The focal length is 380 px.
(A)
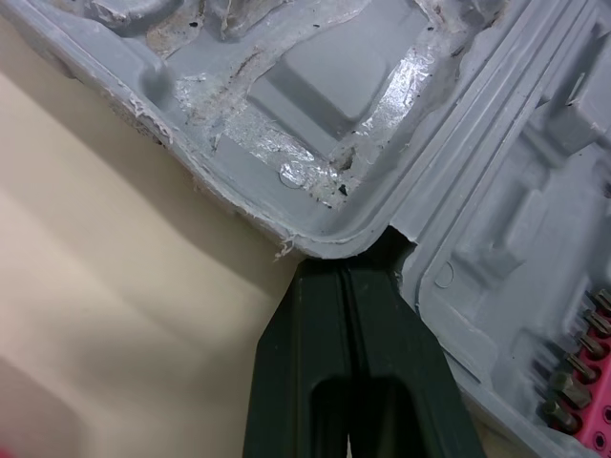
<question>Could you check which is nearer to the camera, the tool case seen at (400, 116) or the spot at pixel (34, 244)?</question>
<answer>Going with the spot at pixel (34, 244).</answer>
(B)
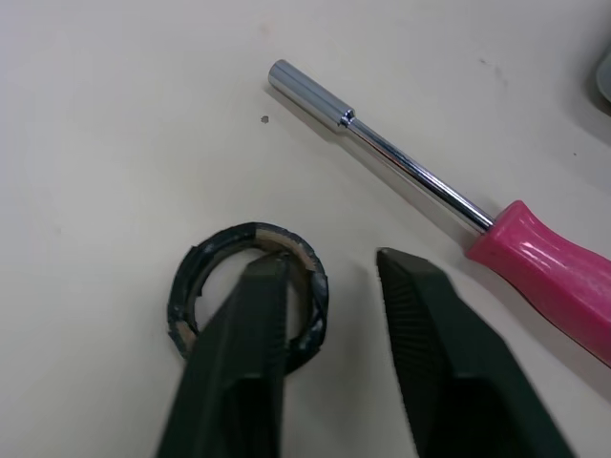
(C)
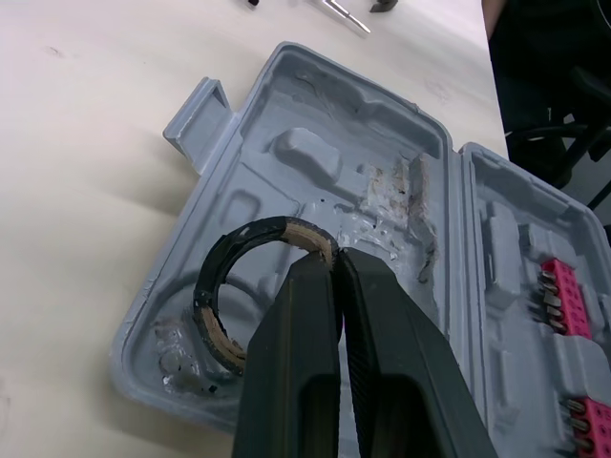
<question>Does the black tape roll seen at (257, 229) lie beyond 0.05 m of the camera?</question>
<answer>yes</answer>
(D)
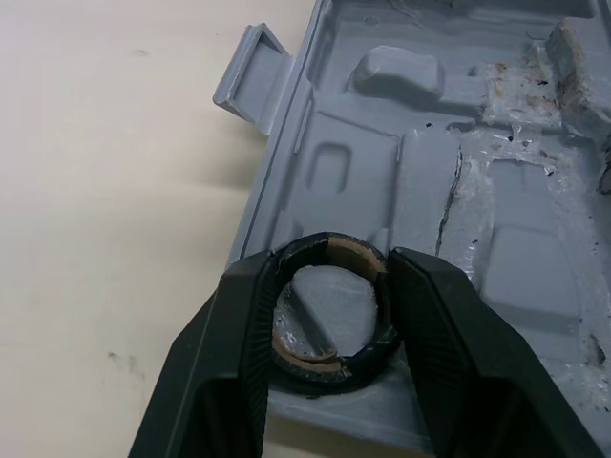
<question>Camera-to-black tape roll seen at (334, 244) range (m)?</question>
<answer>Roughly 0.105 m.</answer>
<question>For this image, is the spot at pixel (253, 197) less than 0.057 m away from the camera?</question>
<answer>no</answer>
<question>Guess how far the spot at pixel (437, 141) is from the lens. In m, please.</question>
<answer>I'd estimate 0.131 m.</answer>
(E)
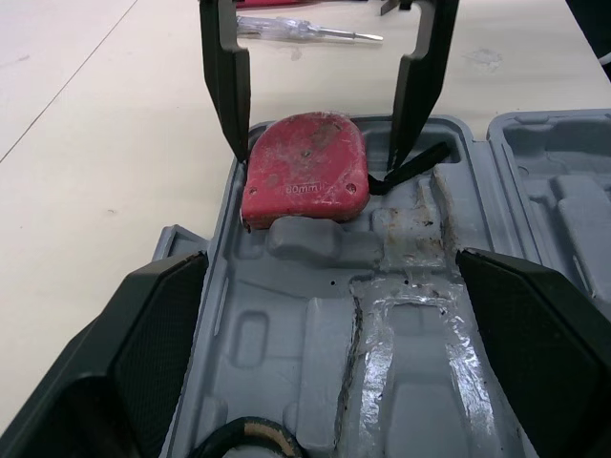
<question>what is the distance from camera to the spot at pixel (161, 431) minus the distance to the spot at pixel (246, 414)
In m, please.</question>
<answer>Looks like -0.066 m.</answer>
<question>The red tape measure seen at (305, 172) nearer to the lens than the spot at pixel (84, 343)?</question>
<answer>no</answer>
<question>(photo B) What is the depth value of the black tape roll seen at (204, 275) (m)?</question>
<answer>0.109 m.</answer>
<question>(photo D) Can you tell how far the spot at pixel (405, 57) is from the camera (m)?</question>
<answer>Approximately 0.143 m.</answer>
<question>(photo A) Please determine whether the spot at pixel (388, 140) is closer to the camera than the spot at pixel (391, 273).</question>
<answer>no</answer>
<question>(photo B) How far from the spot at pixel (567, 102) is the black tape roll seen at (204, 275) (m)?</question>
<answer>Roughly 0.146 m.</answer>
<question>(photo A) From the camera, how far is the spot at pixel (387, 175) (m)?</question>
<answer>It's about 0.092 m away.</answer>
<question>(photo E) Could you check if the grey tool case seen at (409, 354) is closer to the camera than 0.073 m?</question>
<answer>no</answer>
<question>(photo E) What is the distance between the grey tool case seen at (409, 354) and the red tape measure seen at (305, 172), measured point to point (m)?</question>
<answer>Somewhere around 0.091 m.</answer>
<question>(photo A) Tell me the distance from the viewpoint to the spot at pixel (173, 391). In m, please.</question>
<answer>0.089 m or so.</answer>
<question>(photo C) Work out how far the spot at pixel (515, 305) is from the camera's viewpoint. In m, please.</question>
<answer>Approximately 0.198 m.</answer>
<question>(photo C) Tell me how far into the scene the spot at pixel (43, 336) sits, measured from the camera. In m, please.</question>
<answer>0.126 m.</answer>
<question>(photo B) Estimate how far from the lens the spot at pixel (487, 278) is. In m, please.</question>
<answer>Maybe 0.115 m.</answer>
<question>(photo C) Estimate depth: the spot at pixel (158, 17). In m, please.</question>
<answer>It's about 0.231 m away.</answer>
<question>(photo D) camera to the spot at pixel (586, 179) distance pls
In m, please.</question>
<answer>It's about 0.127 m away.</answer>
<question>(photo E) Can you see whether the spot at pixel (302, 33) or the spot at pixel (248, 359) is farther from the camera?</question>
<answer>the spot at pixel (302, 33)</answer>
